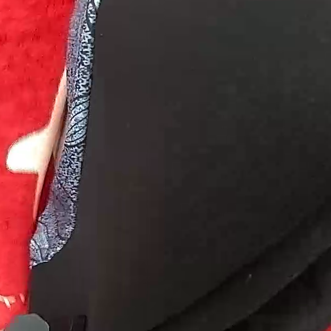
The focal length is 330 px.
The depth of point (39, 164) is 0.265 meters.
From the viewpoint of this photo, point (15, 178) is 0.259 meters away.
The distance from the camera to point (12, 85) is 0.207 meters.
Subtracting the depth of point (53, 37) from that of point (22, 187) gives 0.065 meters.
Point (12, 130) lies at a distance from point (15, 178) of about 0.049 meters.
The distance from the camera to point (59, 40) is 0.208 meters.
